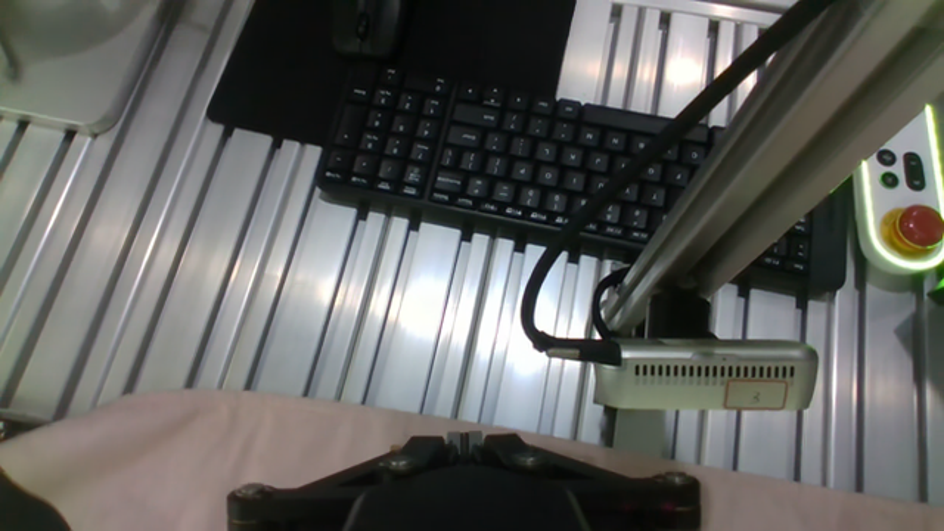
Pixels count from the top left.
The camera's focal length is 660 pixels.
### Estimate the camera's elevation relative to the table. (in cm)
45.5 cm

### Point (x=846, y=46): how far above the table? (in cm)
32.6 cm

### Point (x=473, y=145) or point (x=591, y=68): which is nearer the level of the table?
Point (x=591, y=68)

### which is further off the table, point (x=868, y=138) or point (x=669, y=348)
Point (x=868, y=138)

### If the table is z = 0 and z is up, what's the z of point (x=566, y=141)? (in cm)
2.4 cm

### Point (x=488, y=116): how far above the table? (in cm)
2.6 cm

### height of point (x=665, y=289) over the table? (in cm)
15.4 cm

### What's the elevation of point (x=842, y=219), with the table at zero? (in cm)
1.9 cm

